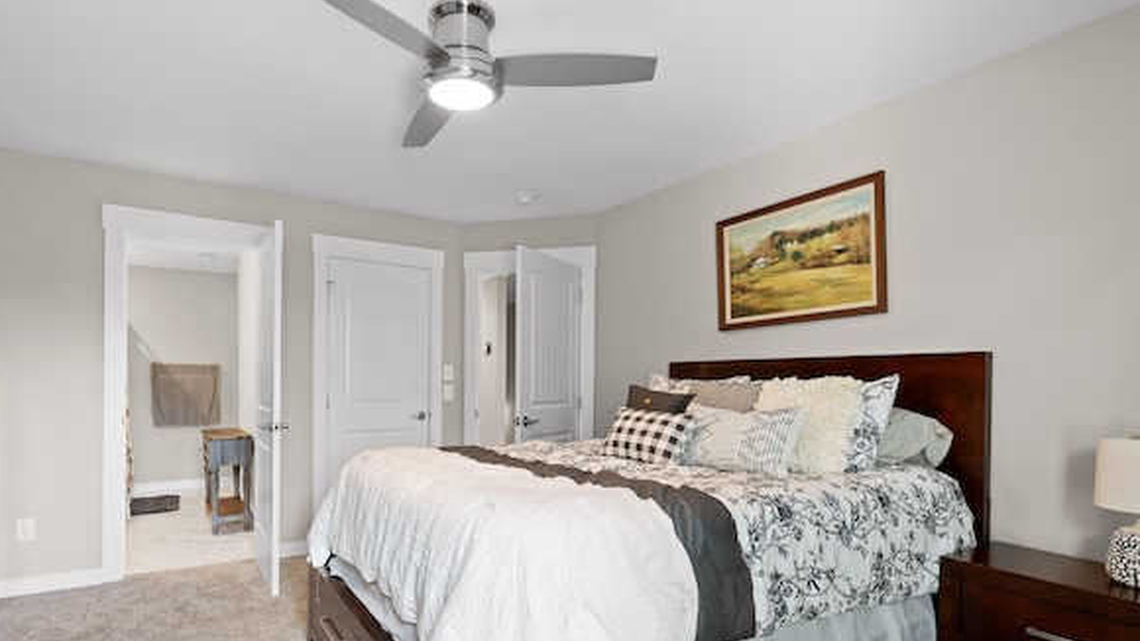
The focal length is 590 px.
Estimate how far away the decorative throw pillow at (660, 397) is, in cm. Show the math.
Edge pixels: (627, 395), (689, 404)
Real span ≈ 30.3 cm
Span in pixels = sqrt((689 - 627)^2 + (404 - 395)^2) = 63 px
Distance from the camera = focal length * real span / span in pixels = 590 * 30.3 / 63 = 283.8 cm
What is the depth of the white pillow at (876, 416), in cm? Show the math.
Edge pixels: (881, 377), (860, 471)
Real span ≈ 37.9 cm
Span in pixels = sqrt((881 - 860)^2 + (471 - 377)^2) = 96 px
Distance from the camera = focal length * real span / span in pixels = 590 * 37.9 / 96 = 232.9 cm
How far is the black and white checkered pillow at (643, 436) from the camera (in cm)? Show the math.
Edge pixels: (608, 432), (689, 439)
Real span ≈ 35.6 cm
Span in pixels = sqrt((689 - 608)^2 + (439 - 432)^2) = 81 px
Distance from the camera = focal length * real span / span in pixels = 590 * 35.6 / 81 = 259.3 cm
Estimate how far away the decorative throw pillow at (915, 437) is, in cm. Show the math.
Edge pixels: (883, 433), (949, 451)
Real span ≈ 27.5 cm
Span in pixels = sqrt((949 - 883)^2 + (451 - 433)^2) = 68 px
Distance from the camera = focal length * real span / span in pixels = 590 * 27.5 / 68 = 238.6 cm
